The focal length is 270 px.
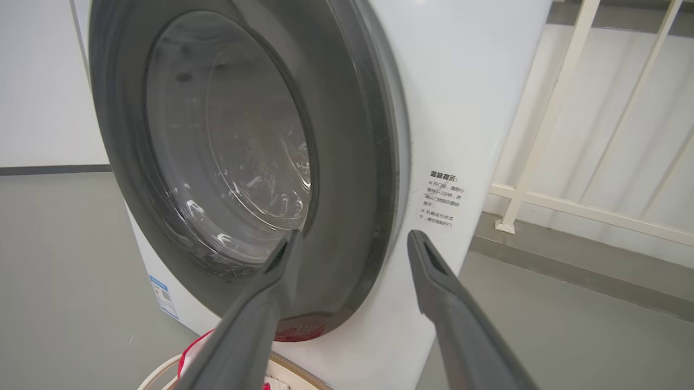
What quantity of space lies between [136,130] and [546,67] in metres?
1.11

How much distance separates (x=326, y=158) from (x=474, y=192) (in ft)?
0.39

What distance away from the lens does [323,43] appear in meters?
0.18

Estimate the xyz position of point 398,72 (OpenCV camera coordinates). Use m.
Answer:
(0.042, -0.094, 0.206)

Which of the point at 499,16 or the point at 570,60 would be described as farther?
the point at 570,60

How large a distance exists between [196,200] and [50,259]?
77.3cm

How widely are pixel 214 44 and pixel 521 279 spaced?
1070mm

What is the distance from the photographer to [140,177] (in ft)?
1.29

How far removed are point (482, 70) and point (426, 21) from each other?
0.05 meters

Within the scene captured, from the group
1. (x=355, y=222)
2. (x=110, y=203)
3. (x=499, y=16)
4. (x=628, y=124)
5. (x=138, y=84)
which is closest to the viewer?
(x=499, y=16)

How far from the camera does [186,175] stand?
1.340 feet

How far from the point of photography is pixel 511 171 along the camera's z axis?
100.3cm

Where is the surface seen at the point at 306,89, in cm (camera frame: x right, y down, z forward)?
(-3.0, -8.2, 21.0)

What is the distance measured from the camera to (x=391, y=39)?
199 millimetres

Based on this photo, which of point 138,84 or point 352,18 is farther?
point 138,84

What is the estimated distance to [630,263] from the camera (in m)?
0.91

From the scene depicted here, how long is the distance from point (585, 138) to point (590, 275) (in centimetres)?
45.8

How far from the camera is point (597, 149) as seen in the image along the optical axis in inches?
33.18

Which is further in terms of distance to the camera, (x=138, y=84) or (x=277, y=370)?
(x=277, y=370)

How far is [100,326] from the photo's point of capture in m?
0.59

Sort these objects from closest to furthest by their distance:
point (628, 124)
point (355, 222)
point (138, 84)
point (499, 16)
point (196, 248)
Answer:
point (499, 16) → point (355, 222) → point (138, 84) → point (196, 248) → point (628, 124)

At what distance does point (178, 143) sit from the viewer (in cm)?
39.0

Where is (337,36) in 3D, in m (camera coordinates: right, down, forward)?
(-0.004, -0.102, 0.172)
